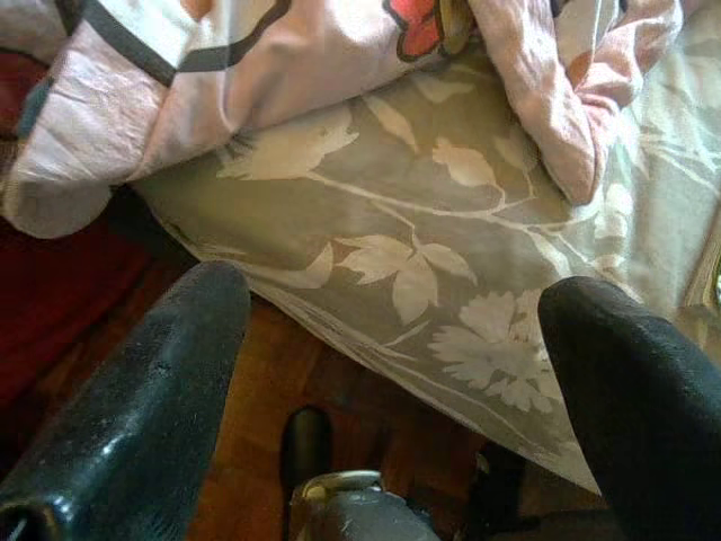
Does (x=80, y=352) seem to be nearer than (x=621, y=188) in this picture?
No

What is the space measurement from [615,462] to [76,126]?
22.3 centimetres

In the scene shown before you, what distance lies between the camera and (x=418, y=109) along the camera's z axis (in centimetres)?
25.9

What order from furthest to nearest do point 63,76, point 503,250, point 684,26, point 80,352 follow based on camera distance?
point 80,352
point 684,26
point 503,250
point 63,76

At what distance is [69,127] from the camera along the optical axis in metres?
0.193

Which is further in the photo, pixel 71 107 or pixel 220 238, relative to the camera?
pixel 220 238

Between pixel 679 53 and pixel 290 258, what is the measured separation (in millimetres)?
290

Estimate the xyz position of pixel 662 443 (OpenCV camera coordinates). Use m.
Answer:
(0.043, 0.024, 0.065)

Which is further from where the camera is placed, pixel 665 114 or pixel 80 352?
pixel 80 352

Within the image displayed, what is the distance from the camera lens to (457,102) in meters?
0.263

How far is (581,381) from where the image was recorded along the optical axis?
0.086 metres

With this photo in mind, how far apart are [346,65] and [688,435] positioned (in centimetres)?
20.3

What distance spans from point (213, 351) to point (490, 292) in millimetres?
224

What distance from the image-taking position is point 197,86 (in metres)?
0.207

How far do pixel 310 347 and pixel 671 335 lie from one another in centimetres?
62.1

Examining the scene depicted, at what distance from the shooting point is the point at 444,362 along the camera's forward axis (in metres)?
0.319

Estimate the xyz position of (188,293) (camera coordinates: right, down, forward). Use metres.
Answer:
(-0.031, 0.003, 0.081)

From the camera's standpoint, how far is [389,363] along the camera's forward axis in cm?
34.0

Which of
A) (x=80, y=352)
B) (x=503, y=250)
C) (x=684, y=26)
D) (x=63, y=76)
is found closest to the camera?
(x=63, y=76)

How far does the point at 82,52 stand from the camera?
0.627 feet

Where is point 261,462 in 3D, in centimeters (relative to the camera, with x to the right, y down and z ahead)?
(-14.3, 26.3, 63.8)

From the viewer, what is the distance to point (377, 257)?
0.273 m

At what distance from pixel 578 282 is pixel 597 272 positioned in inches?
8.06
